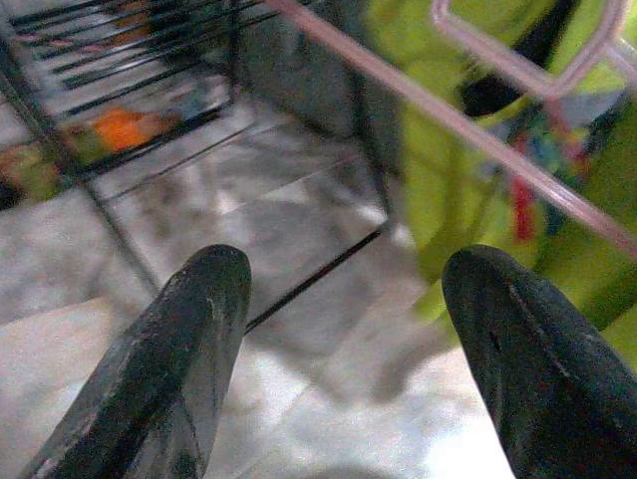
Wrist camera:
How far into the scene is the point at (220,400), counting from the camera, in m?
0.081 metres

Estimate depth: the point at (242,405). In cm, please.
75.6 centimetres

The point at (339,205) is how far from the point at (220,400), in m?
1.021 metres

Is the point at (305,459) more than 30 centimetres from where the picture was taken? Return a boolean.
True

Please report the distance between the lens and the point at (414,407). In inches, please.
29.4 inches

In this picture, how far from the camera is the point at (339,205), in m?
1.091 metres

